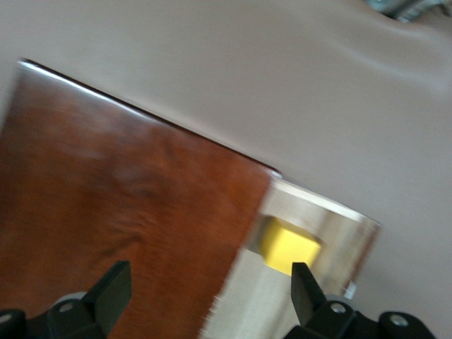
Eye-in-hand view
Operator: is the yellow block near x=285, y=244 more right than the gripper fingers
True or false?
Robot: True
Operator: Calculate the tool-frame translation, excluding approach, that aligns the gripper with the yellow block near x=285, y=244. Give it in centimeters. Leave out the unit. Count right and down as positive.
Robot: 7.5, 3.1
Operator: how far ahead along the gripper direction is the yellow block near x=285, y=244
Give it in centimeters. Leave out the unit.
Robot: 14.2
